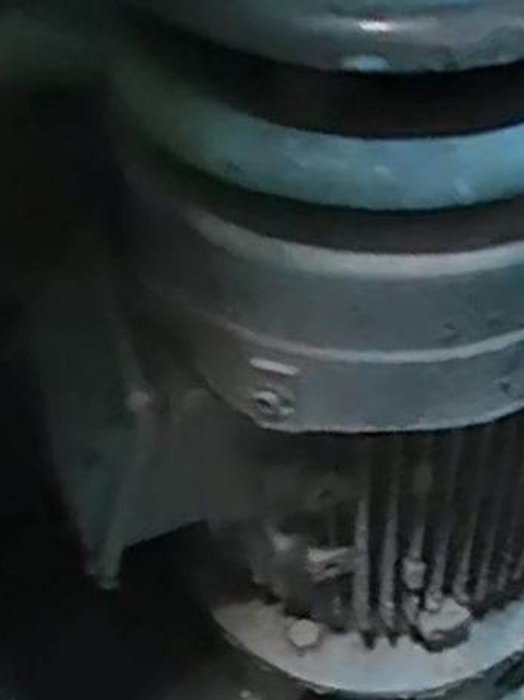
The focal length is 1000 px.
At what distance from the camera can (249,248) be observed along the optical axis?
10.76 inches

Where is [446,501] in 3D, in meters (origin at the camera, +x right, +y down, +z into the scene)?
(0.067, 0.054, 0.356)

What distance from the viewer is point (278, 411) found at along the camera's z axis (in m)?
0.305

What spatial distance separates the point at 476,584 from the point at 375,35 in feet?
0.828

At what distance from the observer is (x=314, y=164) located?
25.0 centimetres

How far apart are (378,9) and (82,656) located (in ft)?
1.244

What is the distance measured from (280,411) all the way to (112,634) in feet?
0.845

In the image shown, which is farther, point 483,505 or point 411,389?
point 483,505

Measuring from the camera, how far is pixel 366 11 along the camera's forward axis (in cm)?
23.3

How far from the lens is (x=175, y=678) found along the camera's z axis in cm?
50.7

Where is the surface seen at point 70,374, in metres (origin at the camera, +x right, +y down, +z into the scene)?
(-0.065, 0.009, 0.350)

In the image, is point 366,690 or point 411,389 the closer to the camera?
point 411,389

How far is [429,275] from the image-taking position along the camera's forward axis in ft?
0.867

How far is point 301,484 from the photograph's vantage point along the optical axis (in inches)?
13.97

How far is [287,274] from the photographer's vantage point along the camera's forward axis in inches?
10.70

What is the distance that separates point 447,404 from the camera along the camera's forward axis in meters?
0.298

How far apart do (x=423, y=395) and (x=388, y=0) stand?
0.109 m

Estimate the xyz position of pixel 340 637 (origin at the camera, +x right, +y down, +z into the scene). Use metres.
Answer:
(0.035, 0.130, 0.441)

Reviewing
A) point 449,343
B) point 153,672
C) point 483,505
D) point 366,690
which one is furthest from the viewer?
point 153,672

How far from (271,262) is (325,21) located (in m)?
0.063

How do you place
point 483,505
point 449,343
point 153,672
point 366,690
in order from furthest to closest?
point 153,672, point 366,690, point 483,505, point 449,343

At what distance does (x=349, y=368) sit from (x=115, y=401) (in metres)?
0.084
